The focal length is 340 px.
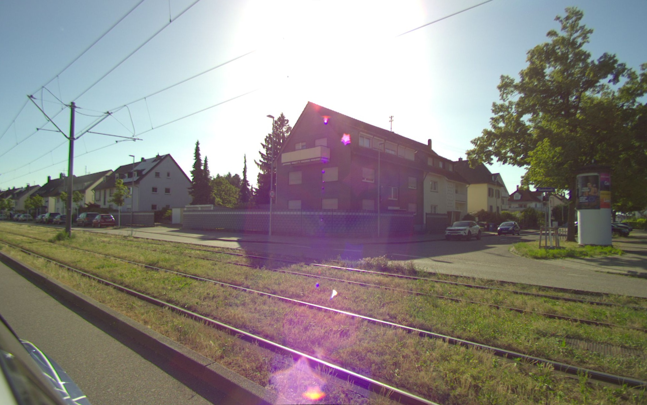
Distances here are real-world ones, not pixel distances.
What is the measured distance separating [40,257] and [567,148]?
25.1 m

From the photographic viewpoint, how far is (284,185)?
3392 centimetres

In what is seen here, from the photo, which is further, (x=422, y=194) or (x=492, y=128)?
(x=422, y=194)

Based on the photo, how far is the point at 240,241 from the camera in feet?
72.1

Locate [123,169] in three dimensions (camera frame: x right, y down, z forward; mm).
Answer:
(-41121, -6585, 71079)

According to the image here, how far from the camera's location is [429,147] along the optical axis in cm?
4707

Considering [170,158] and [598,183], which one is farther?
[170,158]

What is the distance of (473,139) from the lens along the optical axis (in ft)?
77.9

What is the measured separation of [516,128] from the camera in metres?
22.6

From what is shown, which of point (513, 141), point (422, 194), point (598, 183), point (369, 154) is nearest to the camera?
point (598, 183)

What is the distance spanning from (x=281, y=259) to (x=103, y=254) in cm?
660

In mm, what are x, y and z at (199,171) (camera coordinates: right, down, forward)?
(-19595, -4697, 55587)

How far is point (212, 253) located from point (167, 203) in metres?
50.4

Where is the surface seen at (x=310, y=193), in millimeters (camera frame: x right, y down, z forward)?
(-750, -663, 31291)

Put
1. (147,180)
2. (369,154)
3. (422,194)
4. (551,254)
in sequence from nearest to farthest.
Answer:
1. (551,254)
2. (369,154)
3. (422,194)
4. (147,180)

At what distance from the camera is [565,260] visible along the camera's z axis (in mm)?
13635

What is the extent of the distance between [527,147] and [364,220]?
11.6 metres

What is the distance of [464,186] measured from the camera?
148 ft

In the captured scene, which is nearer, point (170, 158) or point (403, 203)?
point (403, 203)

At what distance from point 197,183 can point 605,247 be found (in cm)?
5212

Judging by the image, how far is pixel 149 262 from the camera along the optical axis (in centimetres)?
1025

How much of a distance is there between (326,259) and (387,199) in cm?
2070

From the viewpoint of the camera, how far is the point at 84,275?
317 inches
